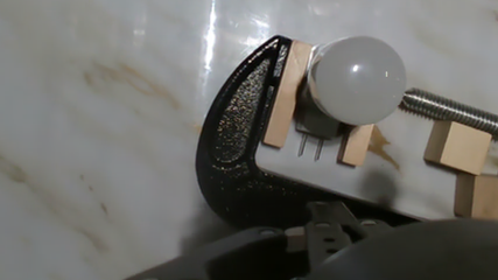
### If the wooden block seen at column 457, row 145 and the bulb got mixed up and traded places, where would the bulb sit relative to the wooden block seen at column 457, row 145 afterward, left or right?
right

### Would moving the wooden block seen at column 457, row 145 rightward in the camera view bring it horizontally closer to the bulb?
no

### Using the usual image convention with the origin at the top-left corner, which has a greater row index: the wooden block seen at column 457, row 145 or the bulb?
the wooden block

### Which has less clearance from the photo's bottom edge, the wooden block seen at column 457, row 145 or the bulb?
the wooden block

